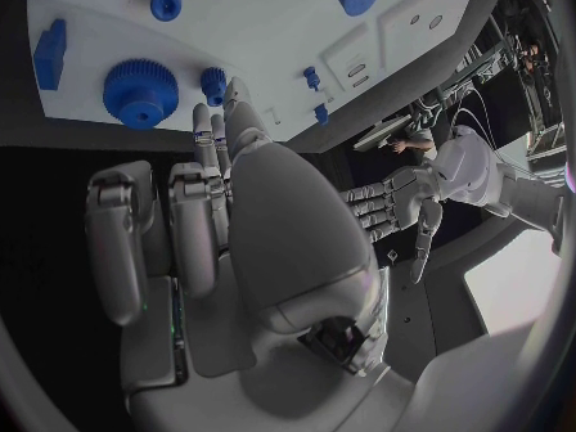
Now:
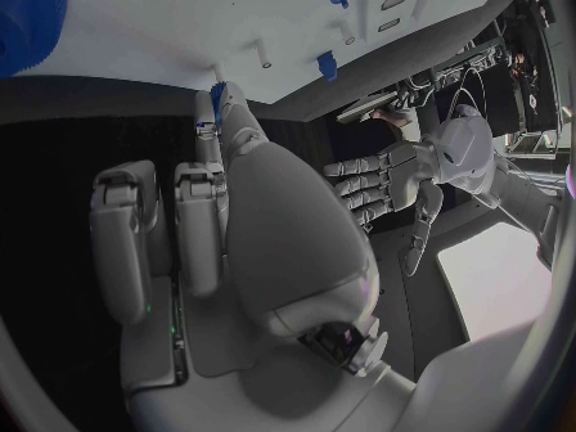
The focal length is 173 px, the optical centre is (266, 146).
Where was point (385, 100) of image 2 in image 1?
[400, 124]
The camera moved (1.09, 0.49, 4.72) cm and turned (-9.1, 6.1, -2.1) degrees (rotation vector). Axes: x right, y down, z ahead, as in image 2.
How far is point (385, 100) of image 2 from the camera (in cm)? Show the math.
Match in image 1: (400, 124)
Lens distortion: too large to triangulate
Estimated depth ≈ 159.9 cm
